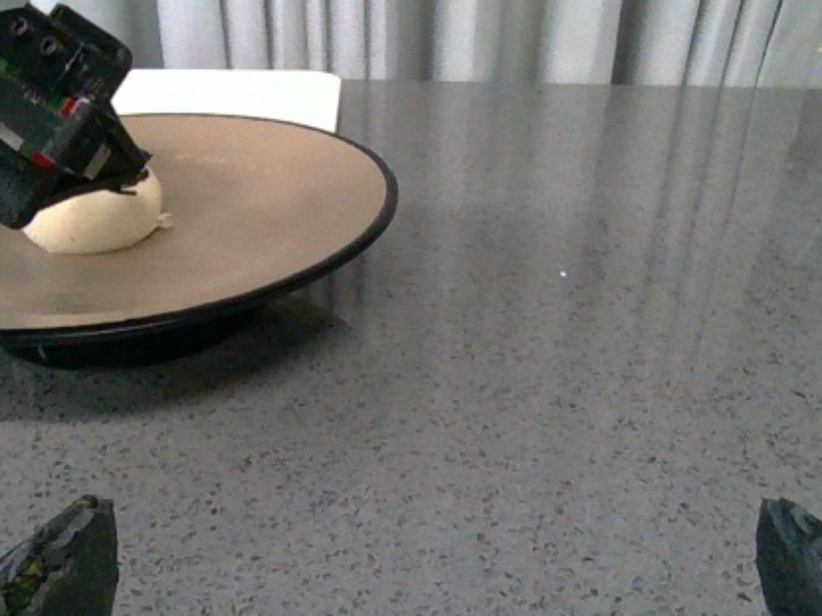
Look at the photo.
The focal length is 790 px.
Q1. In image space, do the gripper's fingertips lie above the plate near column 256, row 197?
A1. No.

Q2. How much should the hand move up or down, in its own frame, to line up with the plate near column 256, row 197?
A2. 53 mm down.

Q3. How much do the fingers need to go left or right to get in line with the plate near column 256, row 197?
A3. 54 mm to the left.

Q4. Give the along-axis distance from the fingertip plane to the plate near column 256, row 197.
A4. Around 271 mm.

